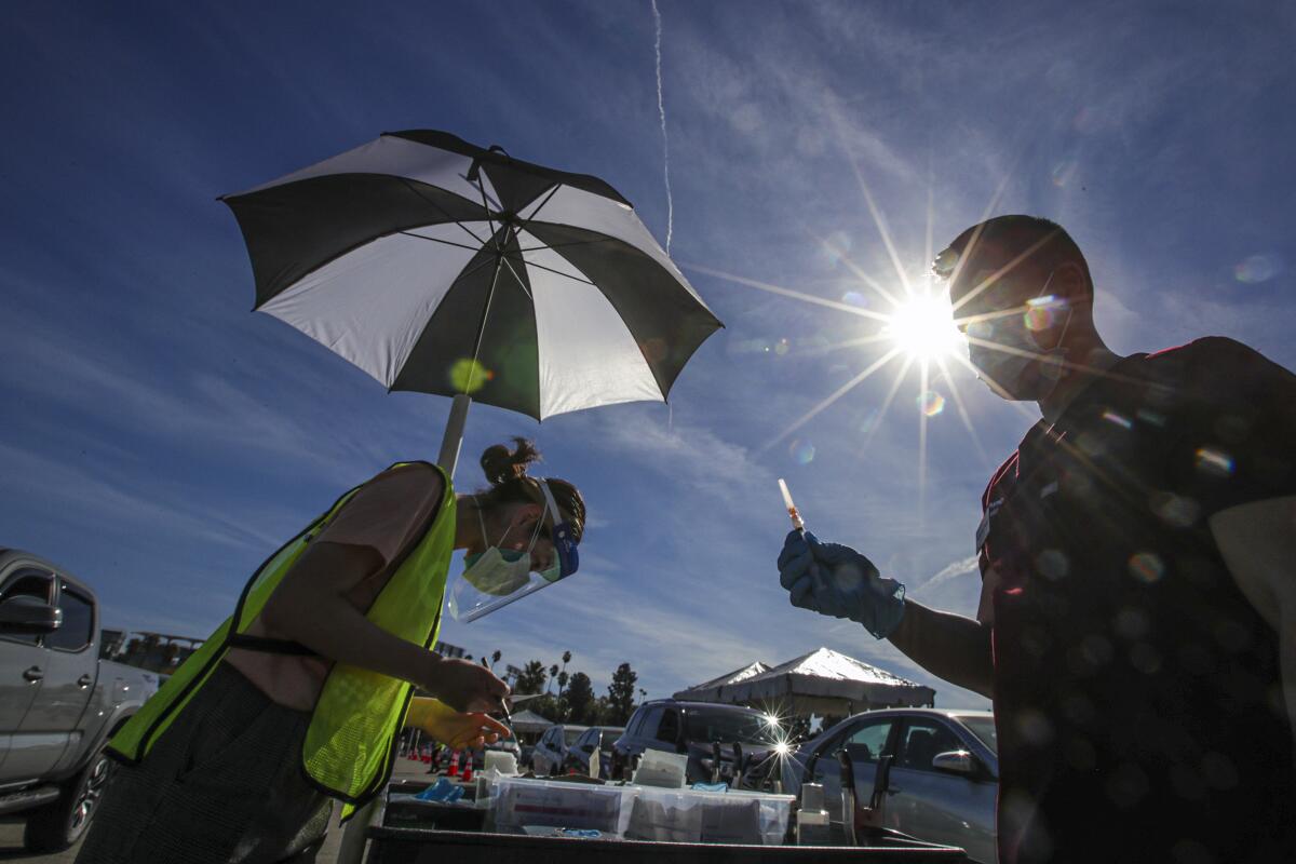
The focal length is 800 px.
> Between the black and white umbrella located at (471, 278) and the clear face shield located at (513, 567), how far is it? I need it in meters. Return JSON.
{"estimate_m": 0.878}
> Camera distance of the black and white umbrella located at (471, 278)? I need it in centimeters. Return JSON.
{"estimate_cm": 194.5}
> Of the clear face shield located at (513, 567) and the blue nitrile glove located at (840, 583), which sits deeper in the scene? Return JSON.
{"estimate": "clear face shield"}
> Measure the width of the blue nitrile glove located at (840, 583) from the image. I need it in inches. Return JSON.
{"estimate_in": 3.5}
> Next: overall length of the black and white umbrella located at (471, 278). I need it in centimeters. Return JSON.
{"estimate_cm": 119.7}
